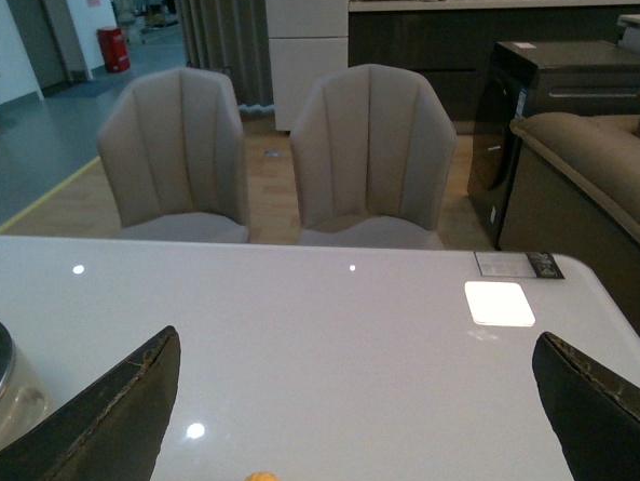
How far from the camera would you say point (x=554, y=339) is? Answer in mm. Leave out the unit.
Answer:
94
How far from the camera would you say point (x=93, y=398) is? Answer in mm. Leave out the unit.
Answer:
74
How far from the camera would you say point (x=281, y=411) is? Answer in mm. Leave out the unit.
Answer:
506
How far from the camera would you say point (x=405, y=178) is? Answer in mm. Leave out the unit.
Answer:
1217
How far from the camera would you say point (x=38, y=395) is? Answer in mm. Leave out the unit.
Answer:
382
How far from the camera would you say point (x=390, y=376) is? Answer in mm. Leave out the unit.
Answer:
551
